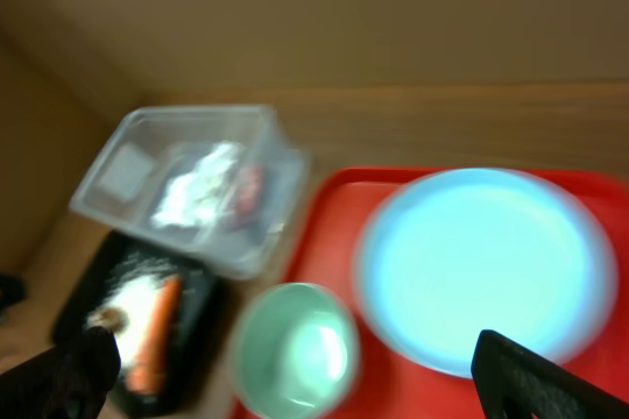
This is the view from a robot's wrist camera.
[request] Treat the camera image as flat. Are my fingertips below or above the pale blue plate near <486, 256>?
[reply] below
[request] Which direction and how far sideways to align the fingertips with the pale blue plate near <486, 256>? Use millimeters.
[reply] 167 millimeters to the right
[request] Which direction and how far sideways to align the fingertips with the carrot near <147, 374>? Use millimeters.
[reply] 162 millimeters to the left
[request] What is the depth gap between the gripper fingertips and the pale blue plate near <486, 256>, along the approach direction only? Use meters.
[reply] 0.209 meters
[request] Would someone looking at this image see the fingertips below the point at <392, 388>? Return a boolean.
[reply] false
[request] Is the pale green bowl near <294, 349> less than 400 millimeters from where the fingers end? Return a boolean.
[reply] true
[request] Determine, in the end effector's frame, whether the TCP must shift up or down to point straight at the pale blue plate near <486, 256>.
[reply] down
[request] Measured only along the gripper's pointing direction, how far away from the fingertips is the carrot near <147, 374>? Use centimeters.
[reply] 22.9 centimeters
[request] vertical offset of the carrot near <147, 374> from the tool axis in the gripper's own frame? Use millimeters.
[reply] 268 millimeters down
